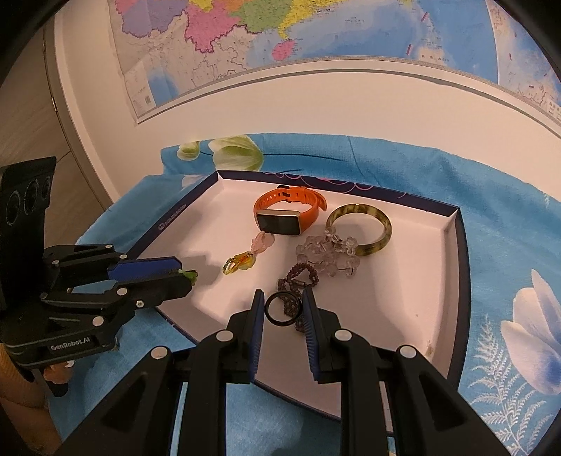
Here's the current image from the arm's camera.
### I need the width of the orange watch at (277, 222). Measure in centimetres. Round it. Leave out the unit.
7

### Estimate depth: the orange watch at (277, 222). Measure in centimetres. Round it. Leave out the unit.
20

